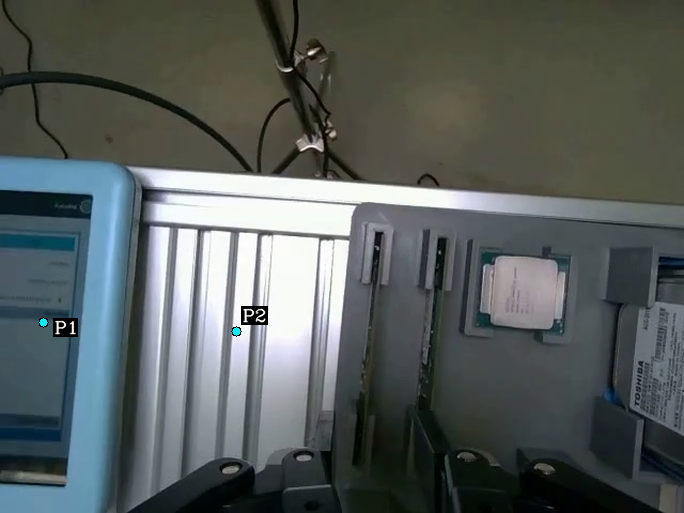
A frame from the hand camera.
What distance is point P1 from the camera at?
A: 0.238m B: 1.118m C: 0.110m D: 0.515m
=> A
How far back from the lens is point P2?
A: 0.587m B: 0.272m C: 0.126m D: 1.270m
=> B
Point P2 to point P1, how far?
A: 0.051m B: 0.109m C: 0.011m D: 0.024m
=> B
